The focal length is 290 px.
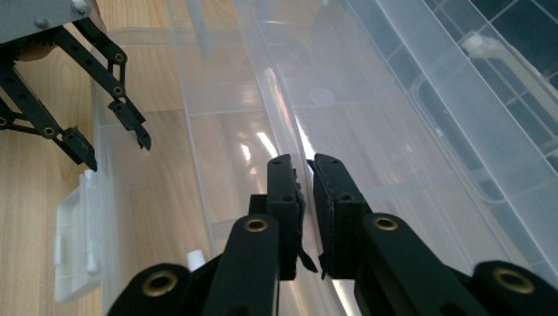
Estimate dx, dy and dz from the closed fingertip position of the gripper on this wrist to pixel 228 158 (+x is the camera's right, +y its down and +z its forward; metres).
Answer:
(-0.063, -0.009, 0.202)

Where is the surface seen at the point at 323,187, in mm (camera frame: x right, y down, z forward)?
(14, 9, 88)

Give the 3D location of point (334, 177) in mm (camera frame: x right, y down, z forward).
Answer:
(18, 6, 90)

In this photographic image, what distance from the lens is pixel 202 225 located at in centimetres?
27.2

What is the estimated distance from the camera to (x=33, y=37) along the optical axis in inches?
6.76

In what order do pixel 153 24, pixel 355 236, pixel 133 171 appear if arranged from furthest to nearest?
pixel 153 24 > pixel 133 171 > pixel 355 236

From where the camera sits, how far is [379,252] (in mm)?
61

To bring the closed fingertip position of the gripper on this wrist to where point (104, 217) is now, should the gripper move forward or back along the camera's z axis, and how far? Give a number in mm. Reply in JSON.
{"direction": "forward", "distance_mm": 51}

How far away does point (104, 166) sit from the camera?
18.3 centimetres

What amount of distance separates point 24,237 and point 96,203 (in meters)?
0.13

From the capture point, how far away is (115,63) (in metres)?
0.20

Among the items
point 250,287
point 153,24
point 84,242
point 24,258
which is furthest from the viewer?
point 153,24

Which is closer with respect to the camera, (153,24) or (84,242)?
(84,242)

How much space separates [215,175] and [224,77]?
136 mm

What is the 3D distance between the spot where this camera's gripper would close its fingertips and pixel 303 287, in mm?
189

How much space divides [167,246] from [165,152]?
9.9cm

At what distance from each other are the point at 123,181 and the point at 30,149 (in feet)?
0.29

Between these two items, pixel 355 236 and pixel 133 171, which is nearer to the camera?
pixel 355 236

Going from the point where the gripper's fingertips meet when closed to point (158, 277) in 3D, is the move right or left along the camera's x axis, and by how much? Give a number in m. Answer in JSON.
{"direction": "left", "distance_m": 0.033}

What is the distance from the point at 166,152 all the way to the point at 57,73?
157 mm

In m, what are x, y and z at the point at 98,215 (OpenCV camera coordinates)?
(-0.103, 0.032, 0.162)

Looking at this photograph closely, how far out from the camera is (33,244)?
0.23m

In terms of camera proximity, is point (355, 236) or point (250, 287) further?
point (355, 236)

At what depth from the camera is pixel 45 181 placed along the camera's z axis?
25.6 centimetres

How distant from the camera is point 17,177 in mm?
252

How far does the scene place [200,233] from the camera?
26.8cm

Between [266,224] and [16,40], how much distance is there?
0.19m
